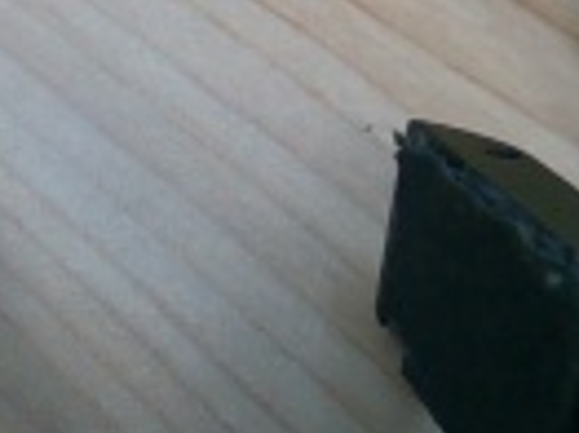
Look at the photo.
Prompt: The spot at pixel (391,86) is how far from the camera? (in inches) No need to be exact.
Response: Its depth is about 5 in.

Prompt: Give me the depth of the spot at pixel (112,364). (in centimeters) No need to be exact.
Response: Approximately 10 cm.

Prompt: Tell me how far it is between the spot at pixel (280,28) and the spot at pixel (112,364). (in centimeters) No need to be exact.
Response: Looks like 5 cm.

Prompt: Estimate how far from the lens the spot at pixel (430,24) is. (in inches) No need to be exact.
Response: Roughly 5 in.

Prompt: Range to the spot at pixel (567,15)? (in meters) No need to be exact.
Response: Its depth is about 0.14 m.

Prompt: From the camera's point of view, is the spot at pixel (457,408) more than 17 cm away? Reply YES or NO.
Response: NO

